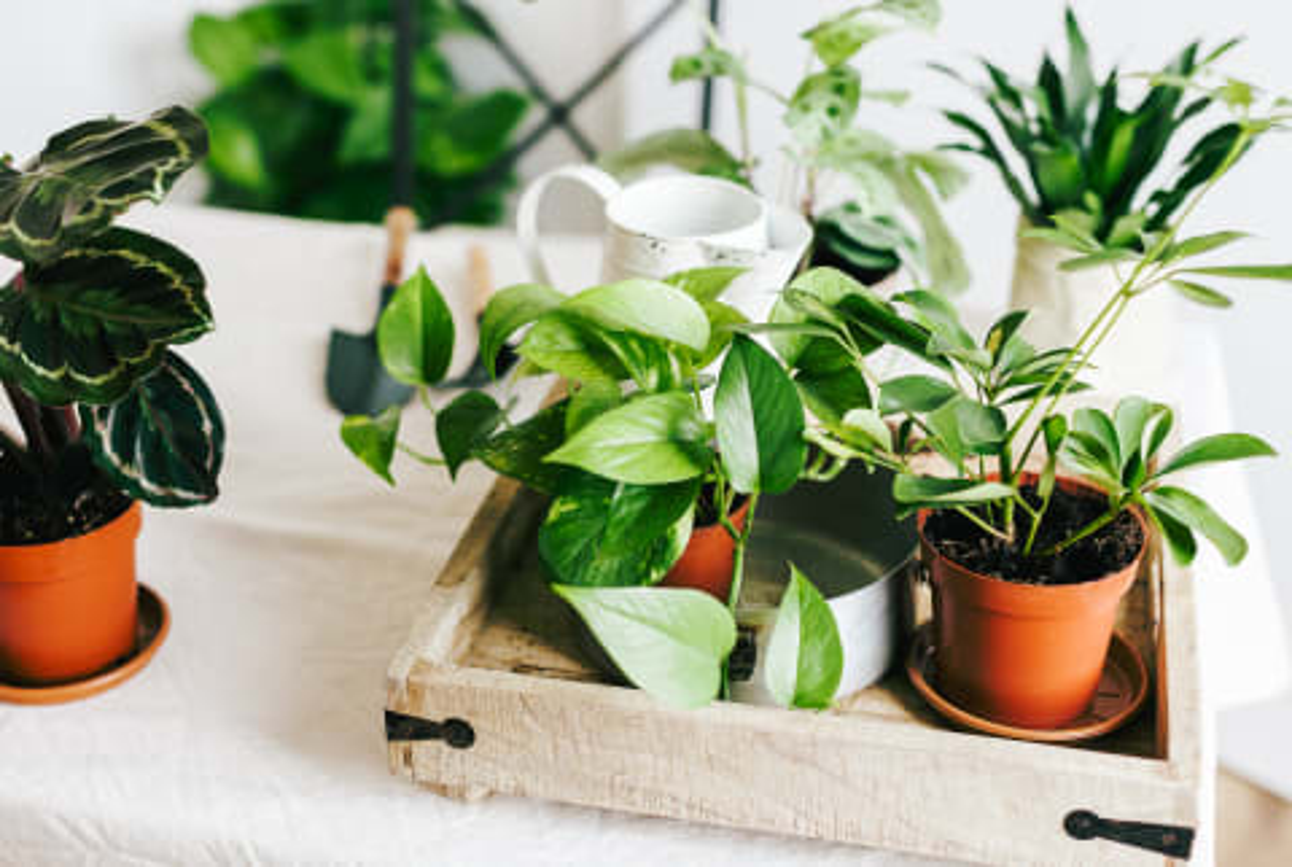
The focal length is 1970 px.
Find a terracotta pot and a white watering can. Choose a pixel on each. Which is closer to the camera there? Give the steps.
Terracotta pot: pixel (1021, 636), depth ≈ 103.7 cm
White watering can: pixel (679, 232), depth ≈ 129.2 cm
Comparison: 103.7 < 129.2
Closer to the camera: terracotta pot
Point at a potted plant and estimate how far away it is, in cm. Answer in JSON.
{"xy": [633, 467], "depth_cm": 98.0}
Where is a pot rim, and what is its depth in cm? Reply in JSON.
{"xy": [1043, 588], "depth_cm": 101.5}
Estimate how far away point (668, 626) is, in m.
0.986
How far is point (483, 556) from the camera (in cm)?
116.9
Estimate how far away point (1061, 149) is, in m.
1.406
